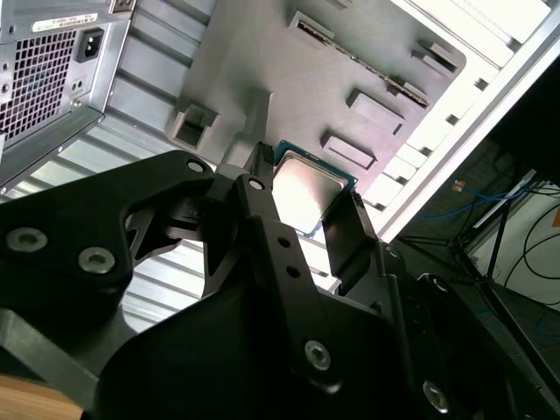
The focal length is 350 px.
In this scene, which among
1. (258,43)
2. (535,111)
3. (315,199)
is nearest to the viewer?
(315,199)

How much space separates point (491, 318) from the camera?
5.977ft

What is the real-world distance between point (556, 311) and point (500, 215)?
2.430ft

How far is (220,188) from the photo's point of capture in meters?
0.114

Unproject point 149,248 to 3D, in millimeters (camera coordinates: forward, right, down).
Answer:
(111, -42, 13)

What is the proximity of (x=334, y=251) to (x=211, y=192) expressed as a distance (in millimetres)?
64

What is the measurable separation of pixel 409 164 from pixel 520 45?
0.142 meters

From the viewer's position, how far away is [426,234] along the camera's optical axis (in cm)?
149.0

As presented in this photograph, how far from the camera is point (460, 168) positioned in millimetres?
1325

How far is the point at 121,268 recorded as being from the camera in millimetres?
67

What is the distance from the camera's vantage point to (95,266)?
0.064 m

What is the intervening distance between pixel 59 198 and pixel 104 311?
27 mm

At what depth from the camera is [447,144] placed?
362 millimetres

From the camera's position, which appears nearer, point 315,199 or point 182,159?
point 182,159

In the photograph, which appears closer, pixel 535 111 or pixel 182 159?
pixel 182 159

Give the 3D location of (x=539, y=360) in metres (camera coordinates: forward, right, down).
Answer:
(0.971, 0.740, 0.432)

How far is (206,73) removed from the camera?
0.317 meters

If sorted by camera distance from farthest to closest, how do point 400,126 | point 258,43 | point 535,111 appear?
point 535,111, point 400,126, point 258,43

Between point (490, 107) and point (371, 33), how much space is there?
0.147 meters

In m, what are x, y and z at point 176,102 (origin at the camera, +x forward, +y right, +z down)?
(0.338, -0.100, -0.103)

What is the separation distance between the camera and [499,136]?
3.976 ft

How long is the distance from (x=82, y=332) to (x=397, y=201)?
380mm

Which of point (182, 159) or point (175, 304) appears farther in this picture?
point (175, 304)
